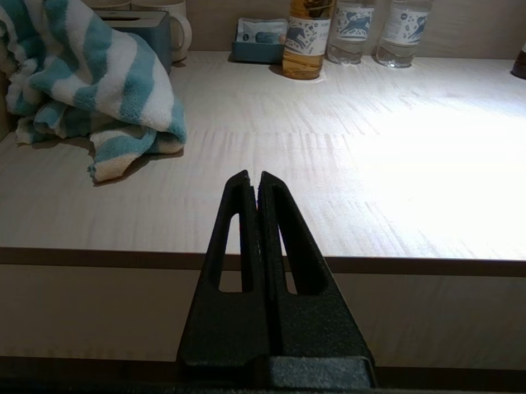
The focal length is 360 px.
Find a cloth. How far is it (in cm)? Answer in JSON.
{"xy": [86, 86], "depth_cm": 38.4}
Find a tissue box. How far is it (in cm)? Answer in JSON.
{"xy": [142, 27], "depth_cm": 47.5}
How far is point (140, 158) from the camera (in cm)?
39.1
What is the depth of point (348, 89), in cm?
55.8
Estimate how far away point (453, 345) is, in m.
0.34
